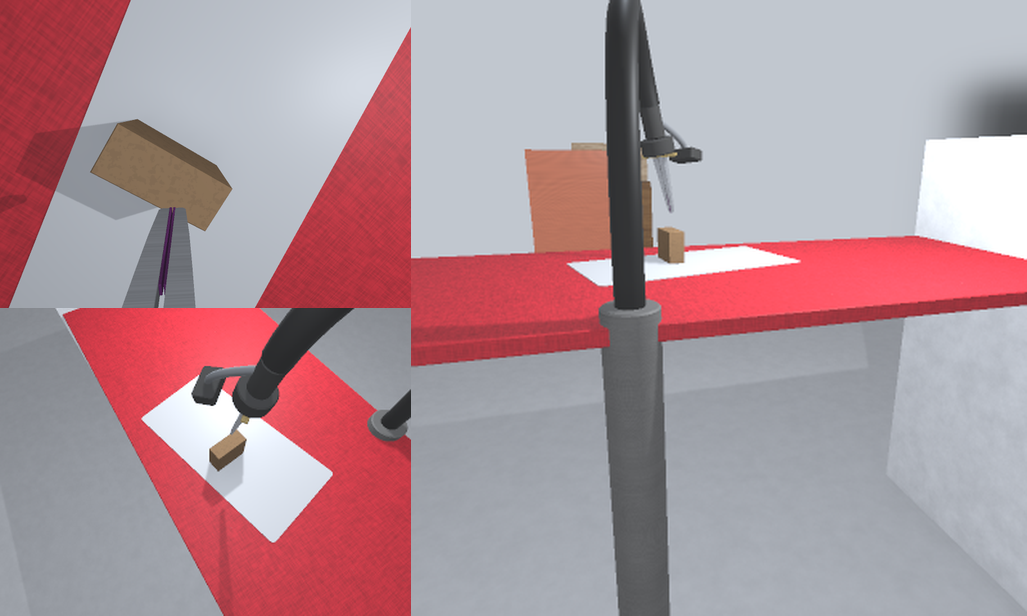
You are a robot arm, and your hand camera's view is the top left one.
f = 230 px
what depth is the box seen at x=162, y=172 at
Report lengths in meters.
0.150 meters
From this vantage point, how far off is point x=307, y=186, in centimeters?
24.1 centimeters
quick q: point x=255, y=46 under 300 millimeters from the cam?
Yes
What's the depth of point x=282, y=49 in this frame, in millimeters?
213 millimeters
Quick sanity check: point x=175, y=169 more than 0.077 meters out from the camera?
Yes
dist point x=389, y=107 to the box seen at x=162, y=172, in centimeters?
23.9 centimeters
